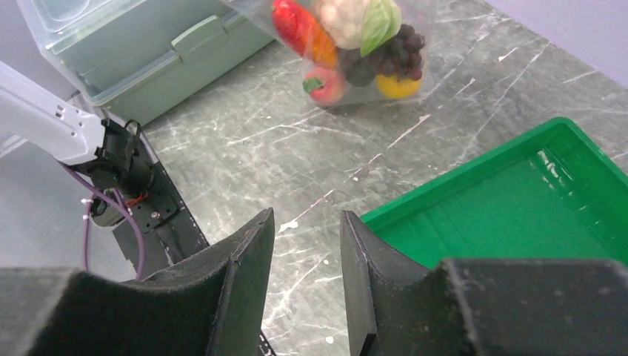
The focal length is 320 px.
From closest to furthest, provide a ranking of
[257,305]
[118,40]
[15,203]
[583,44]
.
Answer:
[257,305]
[118,40]
[583,44]
[15,203]

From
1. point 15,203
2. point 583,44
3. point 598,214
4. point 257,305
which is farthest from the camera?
point 15,203

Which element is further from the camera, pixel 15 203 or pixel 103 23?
pixel 15 203

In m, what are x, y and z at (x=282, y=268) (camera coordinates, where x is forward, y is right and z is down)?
(0.494, -0.057, 0.140)

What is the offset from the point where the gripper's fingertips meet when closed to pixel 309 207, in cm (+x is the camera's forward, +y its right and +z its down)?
(37.7, -1.0, 3.1)

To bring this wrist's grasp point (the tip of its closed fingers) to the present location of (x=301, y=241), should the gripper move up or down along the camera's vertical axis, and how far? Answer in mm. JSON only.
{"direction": "down", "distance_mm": 83}

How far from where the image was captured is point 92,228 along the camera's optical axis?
22.03 inches

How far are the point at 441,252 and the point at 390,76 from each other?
276 mm

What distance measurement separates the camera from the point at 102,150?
0.450 meters

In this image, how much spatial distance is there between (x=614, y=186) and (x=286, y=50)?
0.590 metres

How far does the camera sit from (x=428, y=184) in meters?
0.450

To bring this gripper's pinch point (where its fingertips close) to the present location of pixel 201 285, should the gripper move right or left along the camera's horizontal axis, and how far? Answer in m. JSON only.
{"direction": "left", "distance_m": 0.017}

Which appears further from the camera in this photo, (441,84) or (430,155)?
(441,84)

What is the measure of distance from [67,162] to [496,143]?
64.3cm

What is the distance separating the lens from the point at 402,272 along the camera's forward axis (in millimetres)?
76

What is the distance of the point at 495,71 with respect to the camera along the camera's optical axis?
22.80 inches

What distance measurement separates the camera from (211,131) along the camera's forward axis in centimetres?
61.0

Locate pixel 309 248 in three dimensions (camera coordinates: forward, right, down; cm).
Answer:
(50.0, -1.6, 11.2)

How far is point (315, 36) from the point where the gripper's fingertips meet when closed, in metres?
0.320

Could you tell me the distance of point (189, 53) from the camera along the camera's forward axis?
553 mm

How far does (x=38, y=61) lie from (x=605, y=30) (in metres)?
1.011

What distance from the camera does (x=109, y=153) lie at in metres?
0.456

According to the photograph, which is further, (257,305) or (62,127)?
(62,127)

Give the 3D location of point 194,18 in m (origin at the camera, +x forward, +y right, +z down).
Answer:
(0.537, -0.211, -0.265)

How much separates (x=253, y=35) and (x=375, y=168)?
353 millimetres

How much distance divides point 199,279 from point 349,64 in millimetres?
435

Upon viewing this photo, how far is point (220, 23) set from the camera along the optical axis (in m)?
0.545
